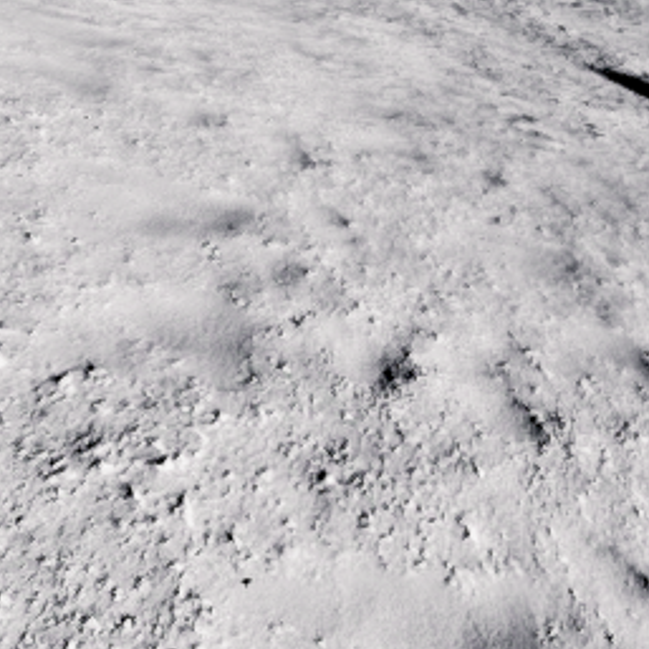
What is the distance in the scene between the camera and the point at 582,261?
9.24 metres

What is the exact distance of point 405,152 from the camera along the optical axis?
10.3m

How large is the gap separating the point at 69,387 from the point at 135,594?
51.6 inches

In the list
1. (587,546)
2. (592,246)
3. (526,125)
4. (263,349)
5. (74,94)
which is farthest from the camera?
(526,125)

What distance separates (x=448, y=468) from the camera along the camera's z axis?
196 inches

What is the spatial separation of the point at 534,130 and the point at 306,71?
5020 mm

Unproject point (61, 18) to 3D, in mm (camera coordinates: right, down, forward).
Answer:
(-3055, -3597, 9464)

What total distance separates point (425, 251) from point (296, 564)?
4394 millimetres

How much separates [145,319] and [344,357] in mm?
1382

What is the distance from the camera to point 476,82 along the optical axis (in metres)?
16.9

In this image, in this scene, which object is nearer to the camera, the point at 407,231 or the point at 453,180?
the point at 407,231

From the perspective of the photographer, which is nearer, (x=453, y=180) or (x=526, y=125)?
(x=453, y=180)

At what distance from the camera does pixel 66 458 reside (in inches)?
155

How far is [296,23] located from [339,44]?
88 centimetres

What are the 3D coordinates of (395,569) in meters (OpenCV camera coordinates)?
(0.37, 1.23, 4.11)

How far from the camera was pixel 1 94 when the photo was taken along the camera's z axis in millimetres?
7057

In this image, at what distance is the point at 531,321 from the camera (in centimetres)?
727

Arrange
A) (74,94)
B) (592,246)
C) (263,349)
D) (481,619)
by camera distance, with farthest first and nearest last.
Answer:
(592,246) > (74,94) > (263,349) > (481,619)

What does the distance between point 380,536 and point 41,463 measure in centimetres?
173

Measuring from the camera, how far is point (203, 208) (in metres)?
6.69

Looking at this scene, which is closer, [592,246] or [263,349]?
[263,349]

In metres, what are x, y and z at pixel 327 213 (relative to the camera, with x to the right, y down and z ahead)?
(0.04, -1.06, 7.61)

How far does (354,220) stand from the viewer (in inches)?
304
